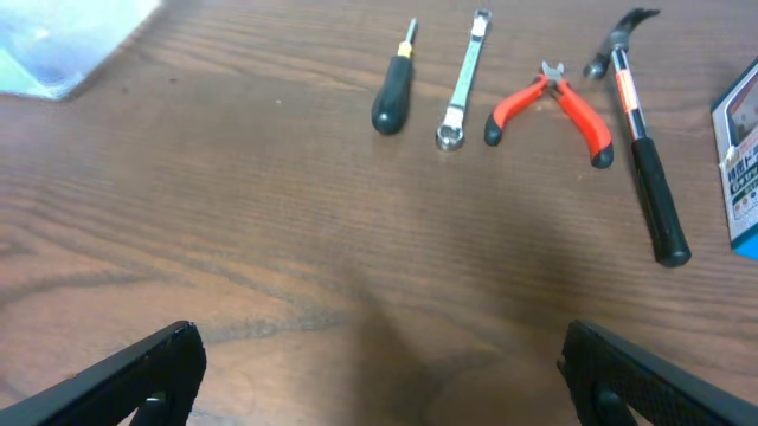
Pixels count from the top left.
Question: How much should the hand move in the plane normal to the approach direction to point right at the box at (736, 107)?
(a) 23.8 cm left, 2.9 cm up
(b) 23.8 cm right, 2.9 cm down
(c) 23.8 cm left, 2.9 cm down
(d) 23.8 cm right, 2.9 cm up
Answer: (d)

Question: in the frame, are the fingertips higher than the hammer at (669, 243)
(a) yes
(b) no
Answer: (b)

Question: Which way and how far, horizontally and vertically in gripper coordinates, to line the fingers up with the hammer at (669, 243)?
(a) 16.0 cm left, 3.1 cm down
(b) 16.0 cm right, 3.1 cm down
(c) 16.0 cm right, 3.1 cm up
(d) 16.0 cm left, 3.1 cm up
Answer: (b)

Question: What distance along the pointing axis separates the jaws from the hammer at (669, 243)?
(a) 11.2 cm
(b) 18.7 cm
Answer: (a)

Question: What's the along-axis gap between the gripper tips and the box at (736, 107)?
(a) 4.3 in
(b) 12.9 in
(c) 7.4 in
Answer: (c)

